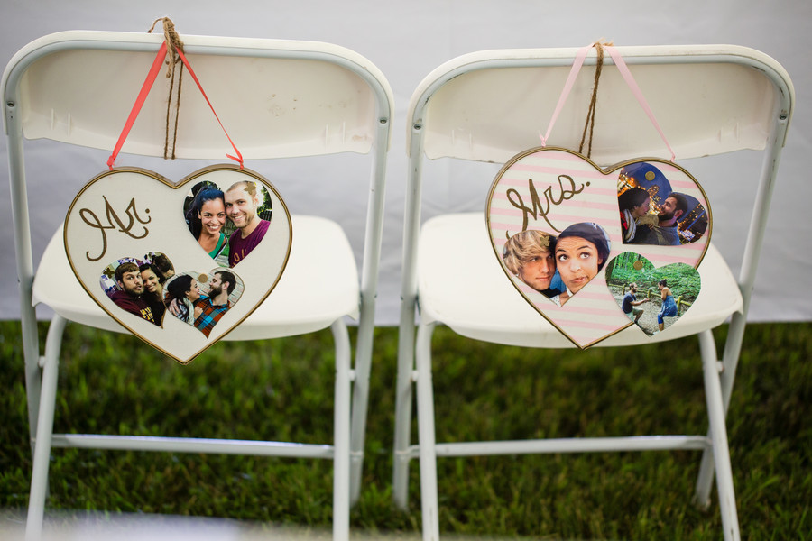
1. width check, the folding chair backrest at [622, 129] vs 0.18 metres: is it wider
Reply YES or NO.
YES
2. what's the real distance the couple photo at [558, 259] to the folding chair backrest at [622, 129]
(Unit: m)
0.17 metres
3. How far does the couple photo at [558, 259] extend at its longest? (Unit: m)
0.12 metres
